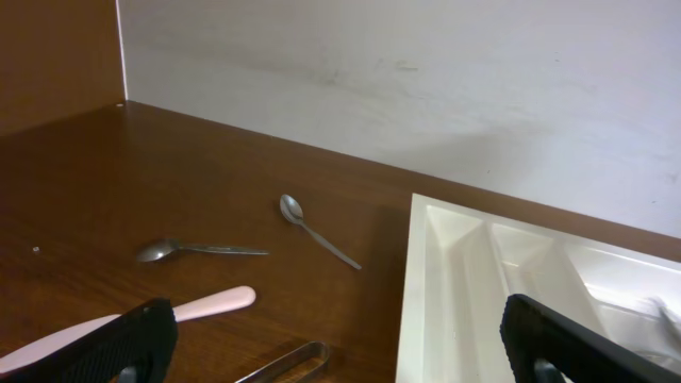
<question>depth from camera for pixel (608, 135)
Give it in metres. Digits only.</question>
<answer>0.508</answer>
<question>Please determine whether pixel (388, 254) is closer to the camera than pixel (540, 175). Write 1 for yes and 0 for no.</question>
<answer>1</answer>
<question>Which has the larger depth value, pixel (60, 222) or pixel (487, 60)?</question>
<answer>pixel (487, 60)</answer>
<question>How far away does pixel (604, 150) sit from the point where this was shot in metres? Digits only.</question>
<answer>0.518</answer>
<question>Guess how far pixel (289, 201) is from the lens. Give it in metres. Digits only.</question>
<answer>0.448</answer>
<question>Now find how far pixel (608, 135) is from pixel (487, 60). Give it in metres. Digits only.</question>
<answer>0.212</answer>
